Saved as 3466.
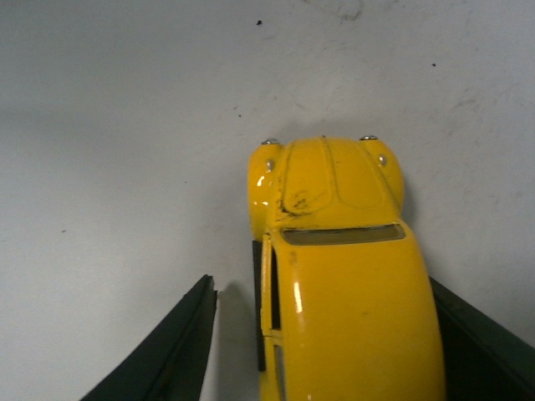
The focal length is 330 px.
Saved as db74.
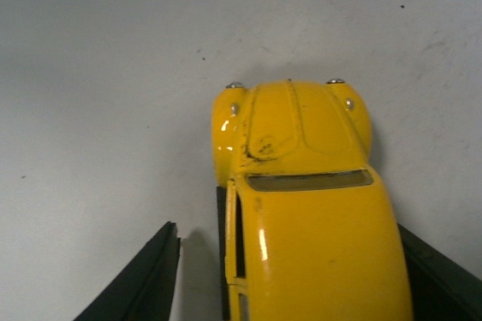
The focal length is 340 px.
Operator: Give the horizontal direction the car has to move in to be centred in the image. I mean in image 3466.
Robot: left
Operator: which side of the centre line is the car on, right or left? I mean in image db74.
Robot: right
